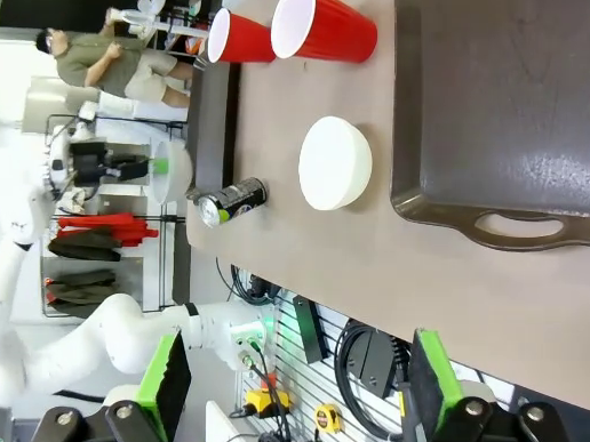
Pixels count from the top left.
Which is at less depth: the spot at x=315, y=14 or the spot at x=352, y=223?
The spot at x=315, y=14.
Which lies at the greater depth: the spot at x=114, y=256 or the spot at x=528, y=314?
The spot at x=114, y=256.
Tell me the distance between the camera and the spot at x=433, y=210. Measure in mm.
391 mm.
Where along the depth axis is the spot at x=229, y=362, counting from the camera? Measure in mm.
997 mm.
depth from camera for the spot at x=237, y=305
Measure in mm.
1013 mm.
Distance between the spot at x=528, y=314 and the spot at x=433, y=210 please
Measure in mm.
137 mm.
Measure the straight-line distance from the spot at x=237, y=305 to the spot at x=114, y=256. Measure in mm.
2920 mm.
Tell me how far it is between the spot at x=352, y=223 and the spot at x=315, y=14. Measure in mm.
257 mm.
